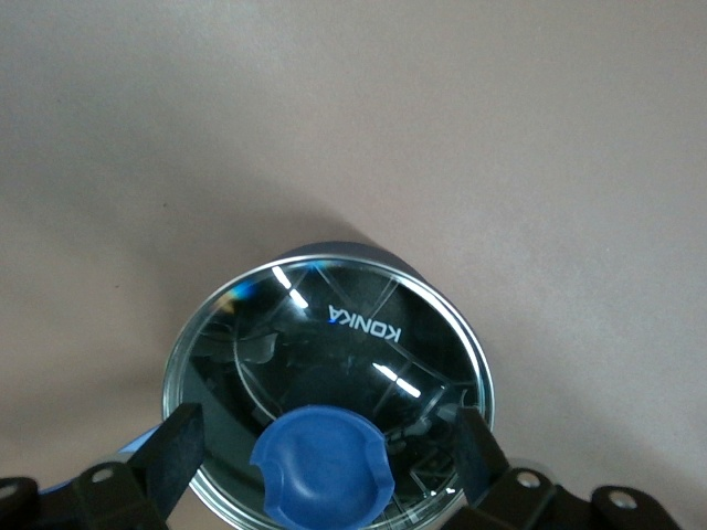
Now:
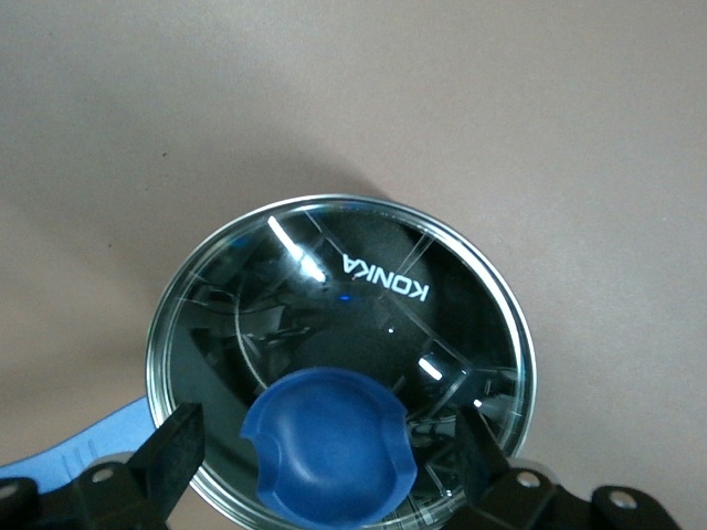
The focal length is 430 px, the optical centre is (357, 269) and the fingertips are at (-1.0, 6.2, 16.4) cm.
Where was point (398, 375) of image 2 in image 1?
[380, 397]
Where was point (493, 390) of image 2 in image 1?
[468, 401]
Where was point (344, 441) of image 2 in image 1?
[335, 463]
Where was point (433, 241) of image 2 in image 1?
[405, 286]
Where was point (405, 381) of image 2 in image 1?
[387, 401]
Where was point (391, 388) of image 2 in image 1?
[374, 409]
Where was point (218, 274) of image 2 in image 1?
[222, 321]
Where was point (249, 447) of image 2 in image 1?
[255, 471]
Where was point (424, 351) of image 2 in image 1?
[403, 375]
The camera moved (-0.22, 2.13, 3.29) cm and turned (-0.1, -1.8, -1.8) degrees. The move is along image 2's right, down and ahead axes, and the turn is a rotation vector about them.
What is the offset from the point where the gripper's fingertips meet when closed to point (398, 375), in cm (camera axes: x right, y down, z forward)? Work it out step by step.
Same point in image 1: (380, 397)
Lens distortion: small
Without the rotation = (380, 397) rotated by (0.1, 1.8, 1.8) degrees = (390, 397)
Parallax in y = 397 - 375 = 22 px
Pixels from centre = 397 - 269 = 128 px
Depth = (focal length * move down - pixels from centre * move ahead) / parallax = (430 * 2.13 - 128 * 3.29) / 22 = (915.9 - 421.12) / 22 = 494.78 / 22 = 22.5 cm
Right of the camera = (x - centre x) * depth / focal length = (398 - 357) * 22.5 / 430 = 2.1 cm
Down from the camera = (y - centre y) * depth / focal length = (375 - 269) * 22.5 / 430 = 5.5 cm
From the fingertips = (right, down, depth) - fingertips = (2.1, 5.5, 22.5) - (-1.0, 6.2, 16.4) = (3.1, -0.7, 6.1) cm
Between the fingers? no
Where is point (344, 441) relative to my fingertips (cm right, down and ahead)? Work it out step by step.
Same point in image 1: (335, 463)
Lens distortion: small
Without the rotation = (335, 463) rotated by (0.1, 1.8, 1.8) degrees = (342, 461)
Parallax in y = 461 - 441 = 20 px
Pixels from centre = 461 - 269 = 192 px
Depth = (focal length * move down - pixels from centre * move ahead) / parallax = (430 * 2.13 - 192 * 3.29) / 20 = (915.9 - 631.68) / 20 = 284.22 / 20 = 14.2 cm
Right of the camera = (x - centre x) * depth / focal length = (344 - 357) * 14.2 / 430 = -0.4 cm
Down from the camera = (y - centre y) * depth / focal length = (441 - 269) * 14.2 / 430 = 5.7 cm
From the fingertips = (right, down, depth) - fingertips = (-0.4, 5.7, 14.2) - (-1.0, 6.2, 16.4) = (0.6, -0.5, -2.2) cm
Between the fingers? yes
